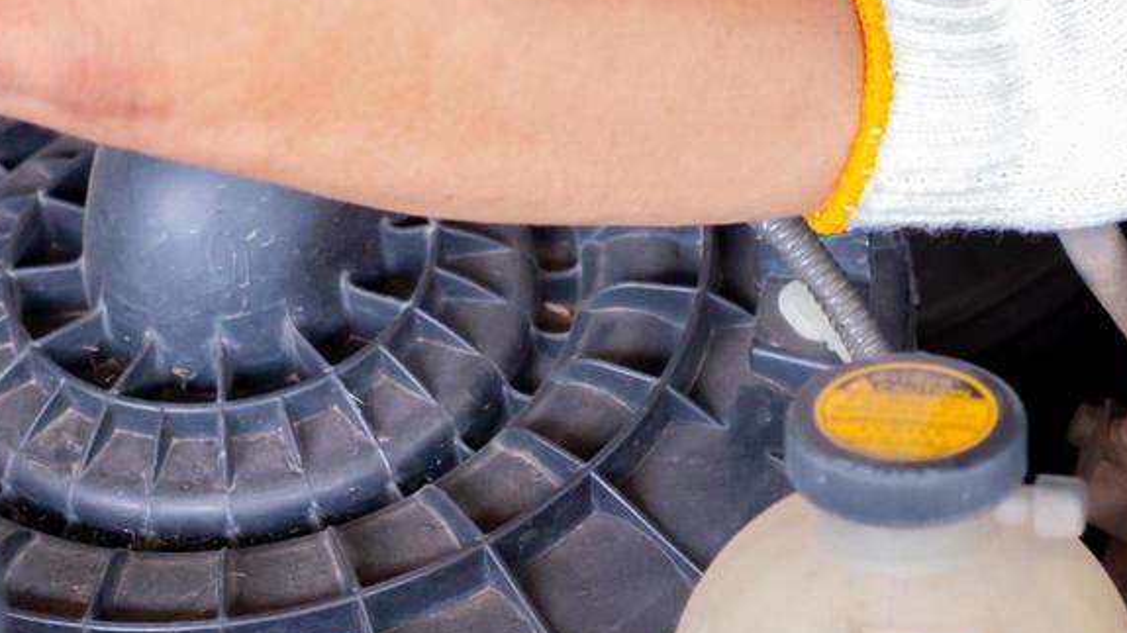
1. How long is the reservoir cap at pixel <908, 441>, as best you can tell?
5.5 centimeters
